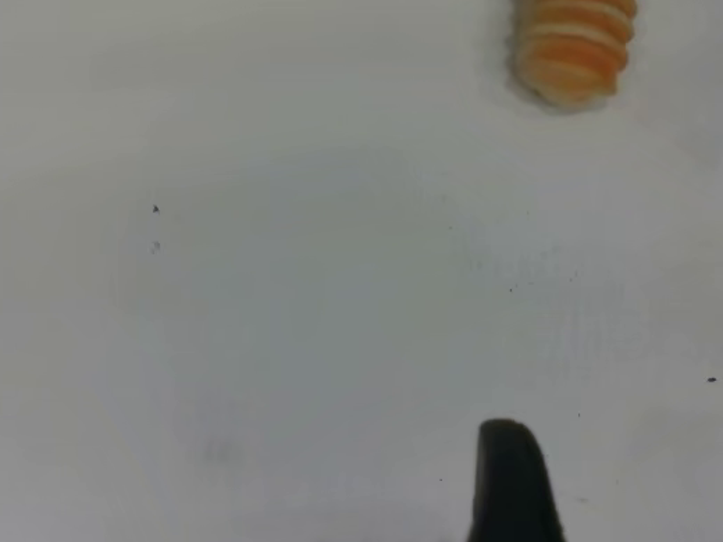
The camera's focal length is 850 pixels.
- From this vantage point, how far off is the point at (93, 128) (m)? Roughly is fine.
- 0.47 metres
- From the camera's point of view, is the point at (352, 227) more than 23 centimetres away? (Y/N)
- Y
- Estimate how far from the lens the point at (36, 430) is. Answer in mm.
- 420 millimetres
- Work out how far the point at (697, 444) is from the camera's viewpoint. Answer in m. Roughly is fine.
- 0.41 metres
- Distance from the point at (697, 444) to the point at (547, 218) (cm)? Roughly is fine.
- 13 centimetres
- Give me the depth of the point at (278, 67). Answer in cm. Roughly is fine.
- 48 centimetres
